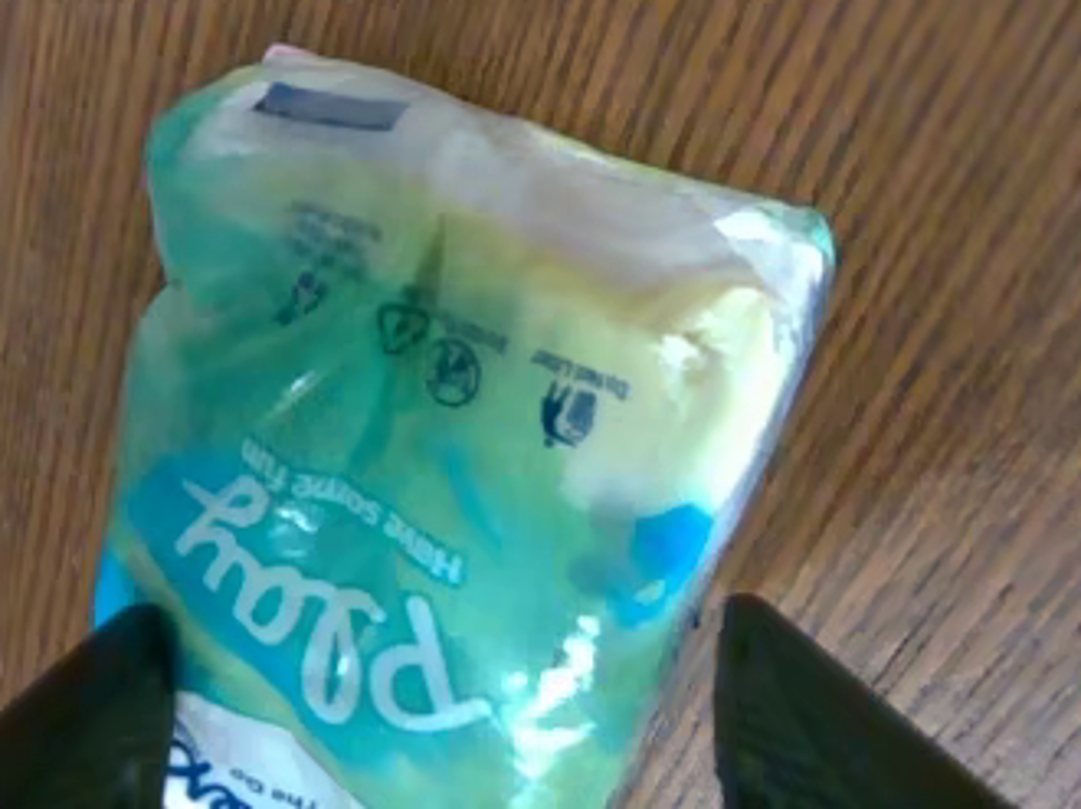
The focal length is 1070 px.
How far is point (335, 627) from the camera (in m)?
0.082
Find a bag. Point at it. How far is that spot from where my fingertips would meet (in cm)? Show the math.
Where the fingertips would meet: at (440, 657), depth ≈ 9.5 cm
Bag: at (473, 338), depth ≈ 7.5 cm
Ahead = object depth − fingertip depth = 7.5 − 9.5 = -2.0 cm
Right of the fingertips ≈ 0.2 cm
Down from the fingertips ≈ -3.0 cm
Distance = √(ahead² + right² + down²) = √((-2.0)² + 0.2² + (-3.0)²) = 3.6 cm
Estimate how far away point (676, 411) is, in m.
0.070
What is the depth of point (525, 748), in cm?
7.9
